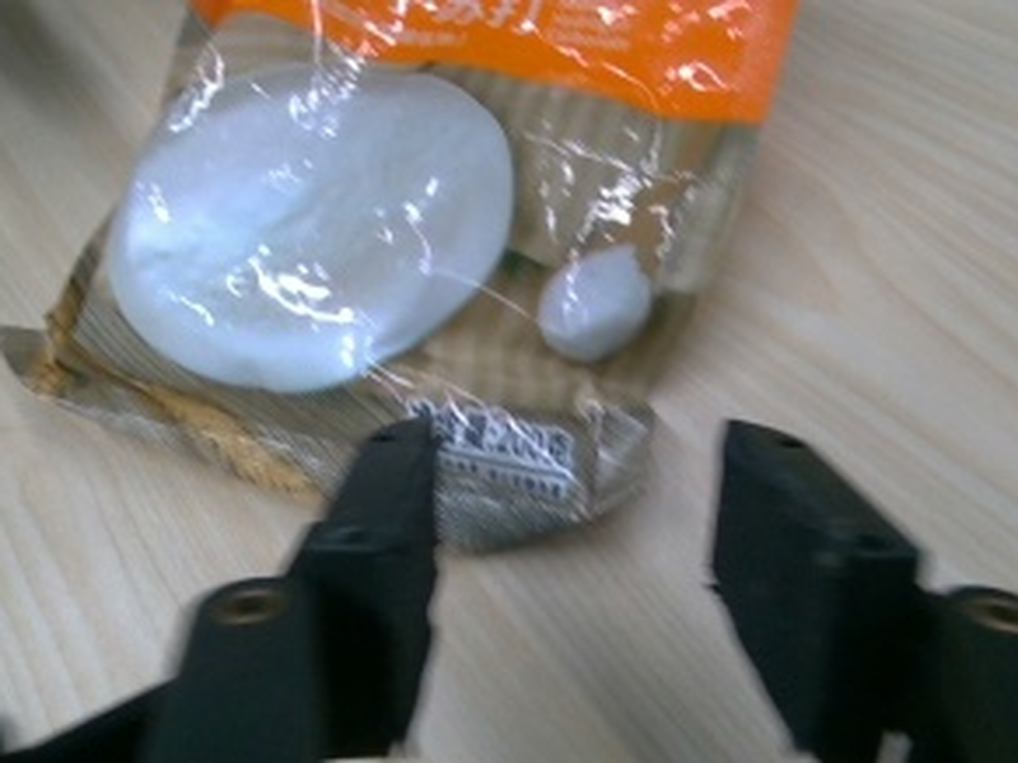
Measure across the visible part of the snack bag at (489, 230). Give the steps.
Physical span ≈ 12.7 cm
Edges: (156, 127), (694, 294)
Apparent span = √((694 - 156)² + (294 - 127)²) = 563 px
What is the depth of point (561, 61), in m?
0.175
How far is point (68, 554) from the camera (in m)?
0.164
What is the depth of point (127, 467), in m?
0.173
